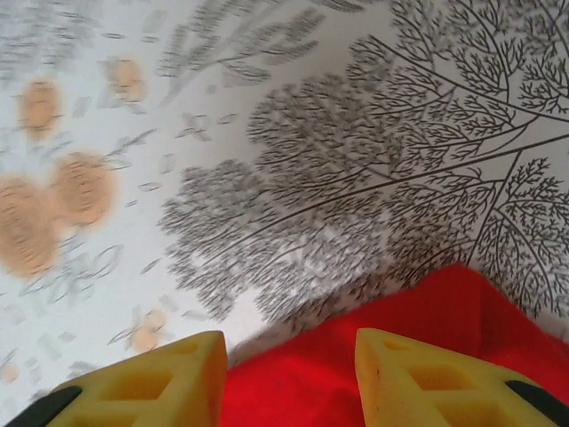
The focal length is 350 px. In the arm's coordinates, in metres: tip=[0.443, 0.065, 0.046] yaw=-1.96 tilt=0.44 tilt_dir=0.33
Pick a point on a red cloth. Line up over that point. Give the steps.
Red cloth: at (300, 384)
Spot straight below the gripper: (315, 305)
Offset right in the picture ≈ -0.005 m
Offset up in the picture ≈ -0.028 m
Picture right, in the arm's axes = (cos(yaw), sin(yaw)) = (cos(-1.96), sin(-1.96)) = (-0.379, -0.925)
Picture up, in the arm's axes = (-sin(yaw), cos(yaw)) = (0.925, -0.379)
Move = offset right × picture right + offset up × picture up = -0.005 × (-0.379, -0.925) + (-0.028) × (0.925, -0.379) = (-0.024, 0.015) m
New position = tip + move = (0.443, 0.065) + (-0.024, 0.015) = (0.419, 0.080) m
Length of the move = √((-0.024)² + 0.015²) = 0.028 m
Lined up before the move (within 0.02 m)? 0.028 ≥ 0.02, so no
